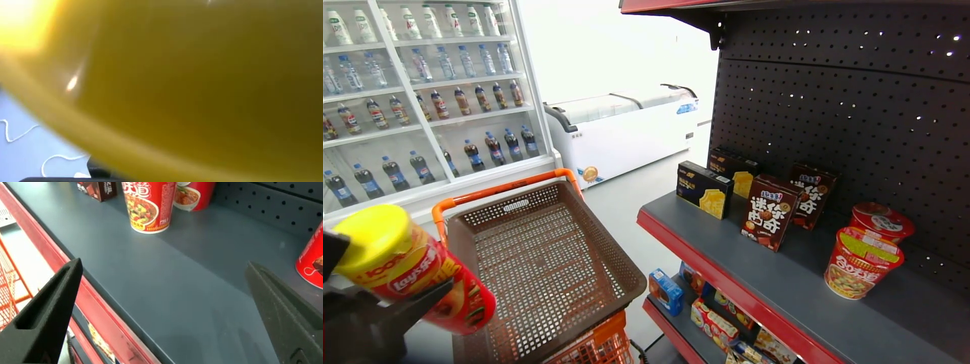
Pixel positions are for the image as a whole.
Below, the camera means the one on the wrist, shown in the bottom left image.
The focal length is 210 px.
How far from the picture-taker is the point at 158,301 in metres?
0.23

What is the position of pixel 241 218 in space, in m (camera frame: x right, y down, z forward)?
(0.124, -0.085, 0.334)

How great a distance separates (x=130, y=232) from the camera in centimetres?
30.8

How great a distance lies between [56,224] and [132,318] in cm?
21.5

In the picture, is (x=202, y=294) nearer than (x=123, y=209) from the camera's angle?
Yes

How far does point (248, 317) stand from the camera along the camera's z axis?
210 mm

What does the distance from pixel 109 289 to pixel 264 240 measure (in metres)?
0.22

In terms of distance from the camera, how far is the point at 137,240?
296 mm

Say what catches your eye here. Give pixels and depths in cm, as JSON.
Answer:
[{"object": "red noodle cup", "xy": [145, 192], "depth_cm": 25.1}]

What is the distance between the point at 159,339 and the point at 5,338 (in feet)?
0.47

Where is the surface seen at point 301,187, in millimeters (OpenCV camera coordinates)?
(179, -110, 278)

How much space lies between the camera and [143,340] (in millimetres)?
200

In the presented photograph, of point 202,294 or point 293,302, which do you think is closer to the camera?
point 293,302

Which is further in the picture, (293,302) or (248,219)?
(248,219)

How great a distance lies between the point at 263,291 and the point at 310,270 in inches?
6.93

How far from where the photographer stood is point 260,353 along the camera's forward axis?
0.19 meters

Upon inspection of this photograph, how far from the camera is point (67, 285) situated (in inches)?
3.75

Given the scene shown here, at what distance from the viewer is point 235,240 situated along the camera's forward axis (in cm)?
29.5
